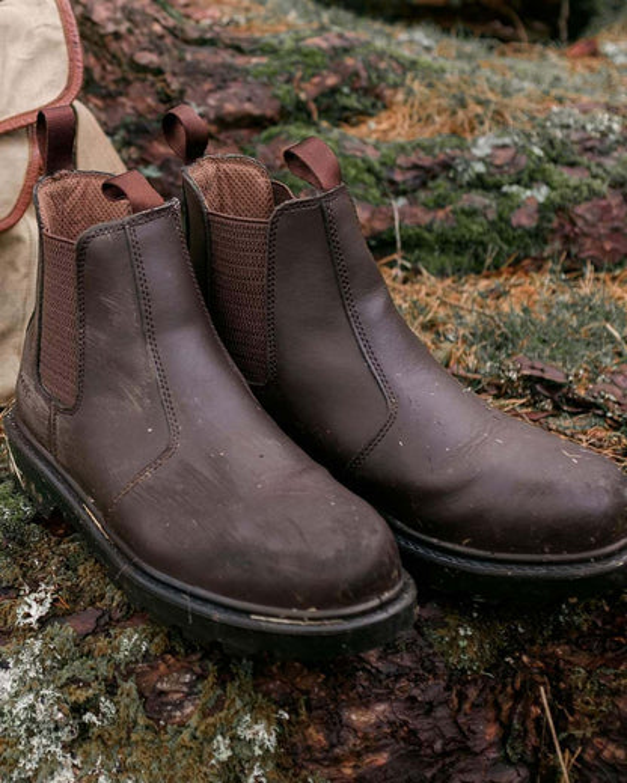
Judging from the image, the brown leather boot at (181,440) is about 28 cm long.
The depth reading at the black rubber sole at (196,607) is 53 cm.
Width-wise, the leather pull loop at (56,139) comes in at 2 cm.
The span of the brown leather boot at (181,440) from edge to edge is 11 cm.
